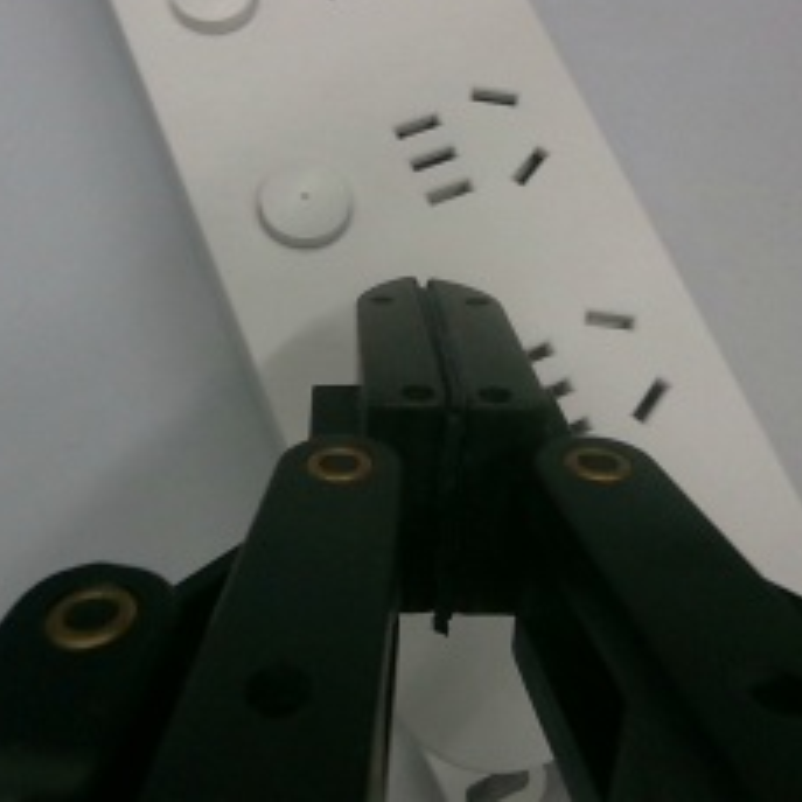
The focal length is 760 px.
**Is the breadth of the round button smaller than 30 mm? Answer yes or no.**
Yes.

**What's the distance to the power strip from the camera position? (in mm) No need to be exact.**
122

